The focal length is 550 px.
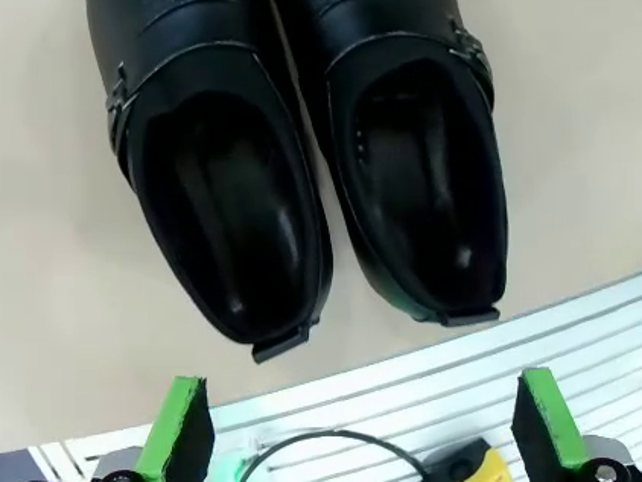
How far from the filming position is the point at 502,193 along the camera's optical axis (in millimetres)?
223

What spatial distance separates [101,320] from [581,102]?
0.31 m

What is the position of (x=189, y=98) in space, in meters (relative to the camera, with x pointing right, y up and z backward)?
(-0.045, 0.048, -0.178)

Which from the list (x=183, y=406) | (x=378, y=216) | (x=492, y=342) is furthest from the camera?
(x=492, y=342)

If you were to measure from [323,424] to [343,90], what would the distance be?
386 millimetres

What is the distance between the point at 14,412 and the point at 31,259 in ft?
0.37

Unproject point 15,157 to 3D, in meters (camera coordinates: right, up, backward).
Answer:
(-0.169, 0.045, -0.271)

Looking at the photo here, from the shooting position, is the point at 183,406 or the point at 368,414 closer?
the point at 183,406

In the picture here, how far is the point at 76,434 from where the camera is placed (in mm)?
325

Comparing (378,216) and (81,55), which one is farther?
(81,55)

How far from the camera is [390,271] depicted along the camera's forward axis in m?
0.22

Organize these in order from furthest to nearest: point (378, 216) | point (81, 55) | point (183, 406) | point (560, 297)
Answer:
point (560, 297) > point (81, 55) > point (378, 216) > point (183, 406)

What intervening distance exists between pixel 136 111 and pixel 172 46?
0.03 metres

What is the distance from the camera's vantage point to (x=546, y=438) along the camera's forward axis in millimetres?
106

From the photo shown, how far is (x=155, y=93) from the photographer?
0.18m

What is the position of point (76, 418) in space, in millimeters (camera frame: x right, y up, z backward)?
(-159, -114, -321)

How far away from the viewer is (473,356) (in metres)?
0.50

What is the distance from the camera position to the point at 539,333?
498 mm

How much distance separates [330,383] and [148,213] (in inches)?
12.69

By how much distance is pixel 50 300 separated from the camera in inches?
11.68

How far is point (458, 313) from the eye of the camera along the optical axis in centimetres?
21.3

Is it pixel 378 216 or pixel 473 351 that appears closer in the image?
pixel 378 216

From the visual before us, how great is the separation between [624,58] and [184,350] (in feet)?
1.04
